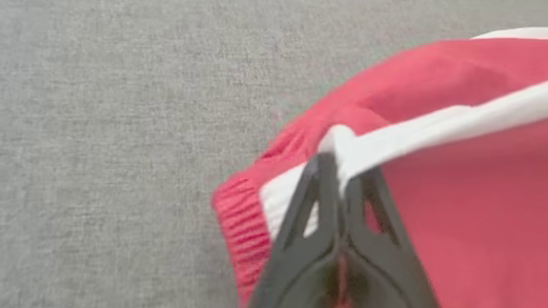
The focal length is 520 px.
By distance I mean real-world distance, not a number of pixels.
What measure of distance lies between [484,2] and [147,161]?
233 millimetres

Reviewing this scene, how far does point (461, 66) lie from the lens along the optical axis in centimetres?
19.0

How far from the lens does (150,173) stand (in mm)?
190

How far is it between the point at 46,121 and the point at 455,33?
0.21 meters

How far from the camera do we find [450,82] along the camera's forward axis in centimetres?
18.3

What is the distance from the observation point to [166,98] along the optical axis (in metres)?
0.21

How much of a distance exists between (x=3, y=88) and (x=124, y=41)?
0.165 ft

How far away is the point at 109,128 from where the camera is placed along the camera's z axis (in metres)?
0.20

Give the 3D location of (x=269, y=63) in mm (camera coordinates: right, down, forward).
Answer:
(-2, -41, 234)

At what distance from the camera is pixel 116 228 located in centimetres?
17.6

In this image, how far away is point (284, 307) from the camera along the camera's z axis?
0.07 metres

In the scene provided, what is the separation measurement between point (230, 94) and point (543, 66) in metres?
0.13

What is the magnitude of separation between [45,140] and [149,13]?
82 millimetres

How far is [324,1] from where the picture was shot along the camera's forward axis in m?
0.27

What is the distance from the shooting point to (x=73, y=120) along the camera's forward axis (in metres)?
0.20

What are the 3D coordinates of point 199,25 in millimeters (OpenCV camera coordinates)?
(-34, -60, 241)

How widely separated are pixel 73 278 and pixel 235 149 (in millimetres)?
70

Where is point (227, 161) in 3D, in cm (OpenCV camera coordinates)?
(-1.7, 0.3, 19.9)
